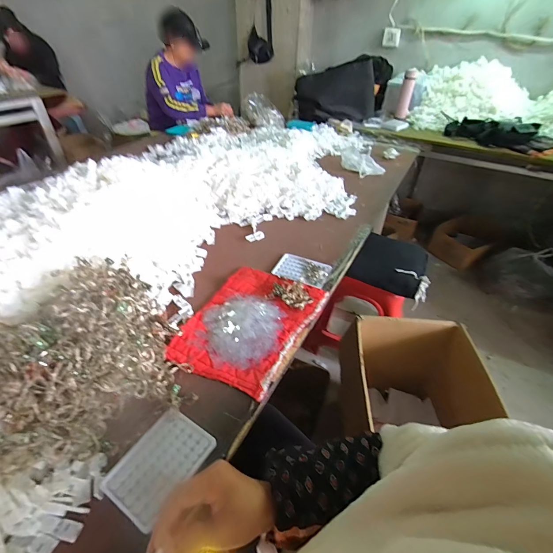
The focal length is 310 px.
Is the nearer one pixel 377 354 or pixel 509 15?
pixel 377 354

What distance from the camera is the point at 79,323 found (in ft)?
1.464

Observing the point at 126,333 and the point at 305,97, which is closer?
the point at 126,333

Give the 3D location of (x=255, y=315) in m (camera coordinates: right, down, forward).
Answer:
(-0.043, 0.081, 0.643)

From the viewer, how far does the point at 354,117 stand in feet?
5.344

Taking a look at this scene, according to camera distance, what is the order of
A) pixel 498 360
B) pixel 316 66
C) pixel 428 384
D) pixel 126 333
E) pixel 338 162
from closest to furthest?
pixel 126 333
pixel 428 384
pixel 338 162
pixel 498 360
pixel 316 66

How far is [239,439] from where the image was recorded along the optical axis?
48.8 centimetres

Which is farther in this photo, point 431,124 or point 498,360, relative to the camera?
point 431,124

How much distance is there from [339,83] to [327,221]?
100.4cm

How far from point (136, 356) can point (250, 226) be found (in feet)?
1.787

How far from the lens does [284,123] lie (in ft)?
5.323

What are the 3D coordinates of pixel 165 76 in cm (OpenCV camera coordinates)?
(-62.6, -112.8, 175.2)

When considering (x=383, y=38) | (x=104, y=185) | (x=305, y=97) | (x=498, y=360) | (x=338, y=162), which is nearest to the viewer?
(x=104, y=185)

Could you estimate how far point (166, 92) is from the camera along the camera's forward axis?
5.437ft

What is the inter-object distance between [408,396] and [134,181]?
114.8cm

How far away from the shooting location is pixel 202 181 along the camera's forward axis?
100.5 cm

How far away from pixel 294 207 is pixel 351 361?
555 mm

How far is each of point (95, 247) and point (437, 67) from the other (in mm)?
2131

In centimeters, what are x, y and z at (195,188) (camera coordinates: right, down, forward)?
(-25.4, -27.6, 97.4)

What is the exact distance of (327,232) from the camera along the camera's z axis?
978 millimetres

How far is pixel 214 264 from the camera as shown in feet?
2.621

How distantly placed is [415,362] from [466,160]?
3.910 ft

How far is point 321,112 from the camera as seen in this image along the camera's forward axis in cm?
163.7
